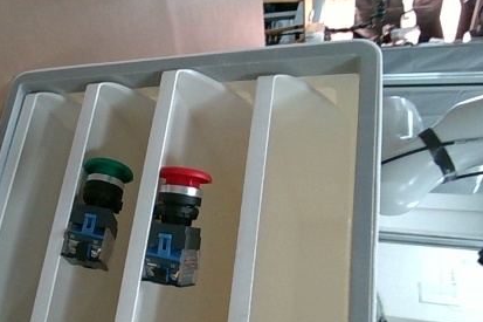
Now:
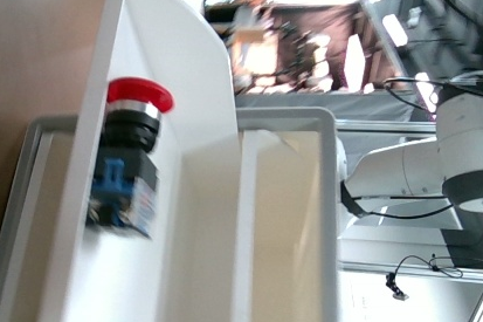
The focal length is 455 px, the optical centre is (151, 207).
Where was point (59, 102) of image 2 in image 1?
[54, 58]
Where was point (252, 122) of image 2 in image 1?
[266, 65]
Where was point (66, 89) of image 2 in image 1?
[64, 43]
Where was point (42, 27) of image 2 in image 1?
out of view
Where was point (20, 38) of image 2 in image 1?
out of view
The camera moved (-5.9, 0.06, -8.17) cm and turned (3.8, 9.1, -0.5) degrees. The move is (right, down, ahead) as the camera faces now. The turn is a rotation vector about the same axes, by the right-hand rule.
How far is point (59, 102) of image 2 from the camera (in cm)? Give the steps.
Match in image 1: (54, 58)
Lens distortion: small
Without the rotation = (54, 58) rotated by (-3.8, -9.1, 0.5) degrees = (-21, 83)
Parallax in x = -21 - 59 = -80 px
Pixels from centre = -21 - 151 = -172 px
Depth = (focal length * move right - pixels from centre * move ahead) / parallax = (455 * (-5.9) - (-172) * (-8.17)) / (-80) = (-2684.5 - 1405.24) / (-80) = -4089.74 / (-80) = 51.1 cm
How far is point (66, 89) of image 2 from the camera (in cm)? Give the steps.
Match in image 1: (64, 43)
Lens distortion: small
Without the rotation = (64, 43) rotated by (-3.8, -9.1, 0.5) degrees = (-10, 69)
Parallax in x = -10 - 66 = -76 px
Pixels from centre = -10 - 151 = -161 px
Depth = (focal length * move right - pixels from centre * move ahead) / parallax = (455 * (-5.9) - (-161) * (-8.17)) / (-76) = (-2684.5 - 1315.37) / (-76) = -3999.87 / (-76) = 52.6 cm
